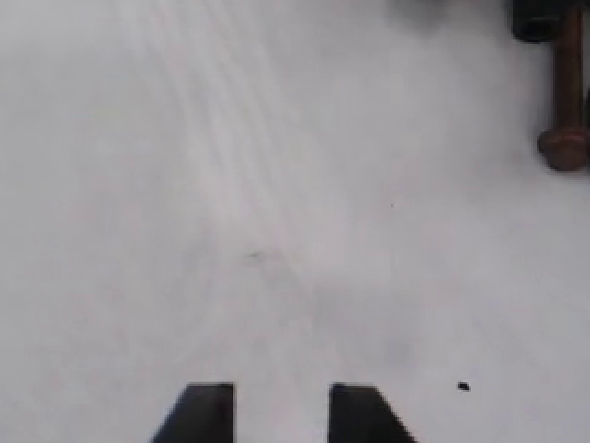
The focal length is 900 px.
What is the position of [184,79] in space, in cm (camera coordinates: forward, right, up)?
(33.1, -4.0, 5.2)

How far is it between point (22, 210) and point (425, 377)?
0.143 metres

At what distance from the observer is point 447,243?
1.060ft

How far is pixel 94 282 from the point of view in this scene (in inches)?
11.48

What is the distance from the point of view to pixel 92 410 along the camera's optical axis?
27.4 centimetres

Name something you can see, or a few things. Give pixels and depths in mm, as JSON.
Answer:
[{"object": "loose bolt", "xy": [570, 85], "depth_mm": 341}]

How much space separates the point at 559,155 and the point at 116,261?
0.165 m

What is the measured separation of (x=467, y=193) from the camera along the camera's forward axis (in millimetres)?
334

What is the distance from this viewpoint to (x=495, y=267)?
323 mm

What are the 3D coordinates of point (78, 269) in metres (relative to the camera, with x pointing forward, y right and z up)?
(0.292, -0.070, -0.015)

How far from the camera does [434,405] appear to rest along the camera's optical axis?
0.976ft

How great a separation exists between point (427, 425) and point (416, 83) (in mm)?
131

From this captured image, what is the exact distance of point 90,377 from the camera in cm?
27.8

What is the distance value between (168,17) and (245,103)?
46mm

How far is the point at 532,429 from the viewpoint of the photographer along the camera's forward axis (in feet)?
0.987
